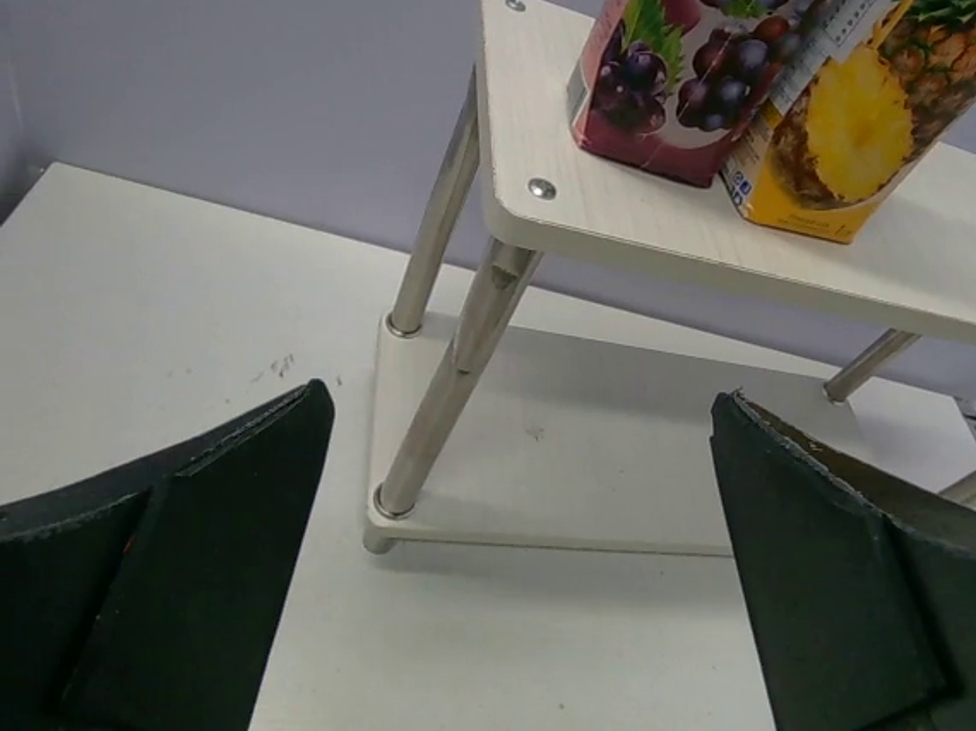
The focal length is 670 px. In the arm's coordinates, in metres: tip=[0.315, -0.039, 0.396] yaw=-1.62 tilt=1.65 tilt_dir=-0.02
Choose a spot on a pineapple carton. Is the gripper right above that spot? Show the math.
Pineapple carton: pixel (903, 62)
Going straight down, the gripper lands: below the picture
Offset right in the picture: about 0.129 m
Offset up in the picture: about 0.161 m
Picture right, in the arm's axes = (cos(yaw), sin(yaw)) = (cos(-1.62), sin(-1.62)) = (-0.049, -0.999)
Picture up, in the arm's axes = (-sin(yaw), cos(yaw)) = (0.999, -0.049)
Move = offset right * picture right + offset up * picture up = 0.129 * (-0.049, -0.999) + 0.161 * (0.999, -0.049) = (0.155, -0.137) m
Target = tip + move = (0.315, -0.039) + (0.155, -0.137) = (0.470, -0.176) m
Length of the move = sqrt(0.155^2 + (-0.137)^2) = 0.207 m
Lined up (within 0.02 m)? 0.207 >= 0.02, so no
